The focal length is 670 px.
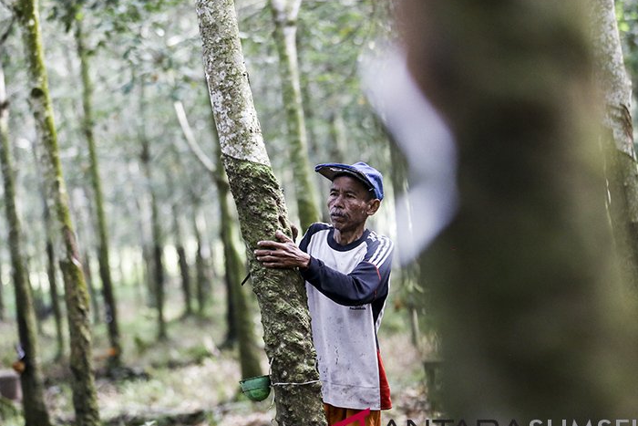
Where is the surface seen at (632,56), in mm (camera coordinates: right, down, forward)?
(6811, -3412, 14652)

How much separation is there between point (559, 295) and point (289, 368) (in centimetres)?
187

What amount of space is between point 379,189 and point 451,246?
217 centimetres

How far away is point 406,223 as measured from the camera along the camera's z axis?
5.08 ft

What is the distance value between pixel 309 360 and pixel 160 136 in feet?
57.0

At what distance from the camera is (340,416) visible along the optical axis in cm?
362

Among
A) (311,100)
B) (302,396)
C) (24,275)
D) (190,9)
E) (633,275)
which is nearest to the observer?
(633,275)

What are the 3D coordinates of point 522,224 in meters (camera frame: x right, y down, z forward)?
(0.40, 0.02, 1.33)

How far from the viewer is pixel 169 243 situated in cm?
3785

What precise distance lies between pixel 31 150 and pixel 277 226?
1919cm

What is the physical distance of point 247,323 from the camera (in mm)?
11117

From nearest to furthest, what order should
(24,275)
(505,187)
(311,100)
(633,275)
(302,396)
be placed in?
(505,187), (633,275), (302,396), (24,275), (311,100)

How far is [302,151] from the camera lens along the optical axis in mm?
8204

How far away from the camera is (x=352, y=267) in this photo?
3.47 metres

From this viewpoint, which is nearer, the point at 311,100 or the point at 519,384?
the point at 519,384

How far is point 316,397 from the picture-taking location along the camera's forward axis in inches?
121

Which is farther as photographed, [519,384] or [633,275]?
[633,275]

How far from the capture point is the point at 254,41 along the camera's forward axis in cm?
949

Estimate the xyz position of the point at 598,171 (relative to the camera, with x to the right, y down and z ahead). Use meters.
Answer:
(0.59, -0.09, 1.41)

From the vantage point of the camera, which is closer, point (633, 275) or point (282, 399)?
point (633, 275)

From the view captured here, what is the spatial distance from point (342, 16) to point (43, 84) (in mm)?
5951

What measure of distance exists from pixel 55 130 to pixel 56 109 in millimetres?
13702

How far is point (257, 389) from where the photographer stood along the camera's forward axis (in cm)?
324
